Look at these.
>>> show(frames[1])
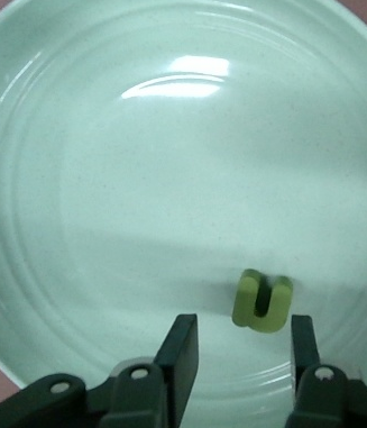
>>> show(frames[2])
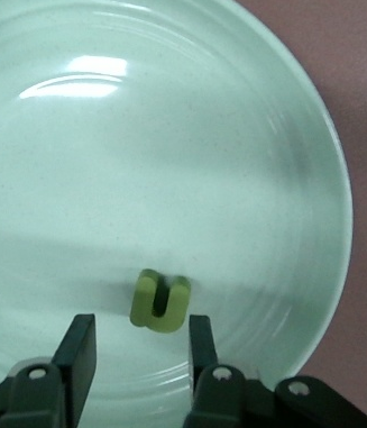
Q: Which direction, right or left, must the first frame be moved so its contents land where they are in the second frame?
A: left
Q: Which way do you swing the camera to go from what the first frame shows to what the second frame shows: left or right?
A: right
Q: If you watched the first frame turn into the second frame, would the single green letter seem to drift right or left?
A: left
